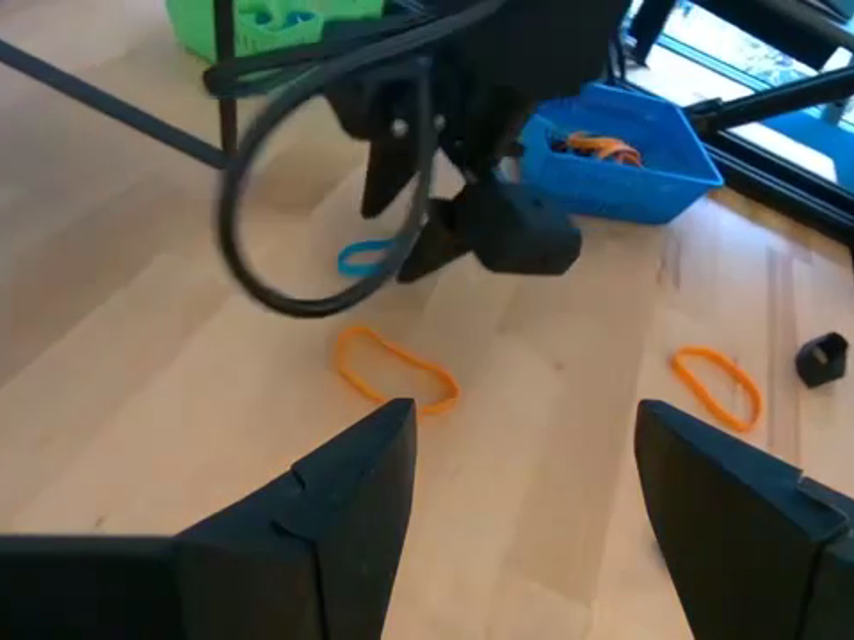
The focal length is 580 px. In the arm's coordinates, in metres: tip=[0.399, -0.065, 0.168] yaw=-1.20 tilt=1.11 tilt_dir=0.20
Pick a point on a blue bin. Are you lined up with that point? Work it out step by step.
Blue bin: at (637, 194)
Going straight down, the gripper lands: below the picture
Error right in the picture ≈ 0.163 m
Error up in the picture ≈ 0.306 m
Picture right, in the arm's axes = (cos(yaw), sin(yaw)) = (cos(-1.20), sin(-1.20)) = (0.362, -0.932)
Picture up, in the arm's axes = (-sin(yaw), cos(yaw)) = (0.932, 0.362)
Move = error right × picture right + error up × picture up = 0.163 × (0.362, -0.932) + 0.306 × (0.932, 0.362) = (0.344, -0.041) m
Goal = tip + move = (0.399, -0.065) + (0.344, -0.041) = (0.743, -0.106) m
Length of the move = √(0.344² + (-0.041)²) = 0.346 m
Lined up (within 0.02 m)? 0.346 ≥ 0.02, so no
